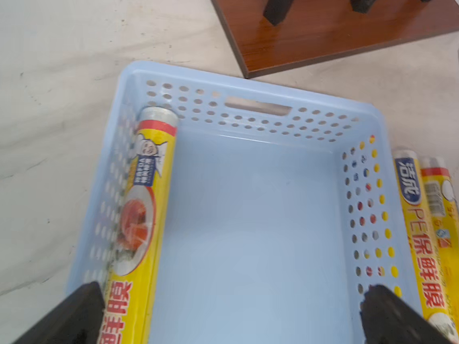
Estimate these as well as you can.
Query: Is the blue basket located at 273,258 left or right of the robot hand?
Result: right
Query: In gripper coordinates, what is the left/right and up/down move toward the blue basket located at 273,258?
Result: right 0.037 meters, down 0.134 meters
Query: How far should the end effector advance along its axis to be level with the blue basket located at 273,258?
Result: approx. 0.138 meters
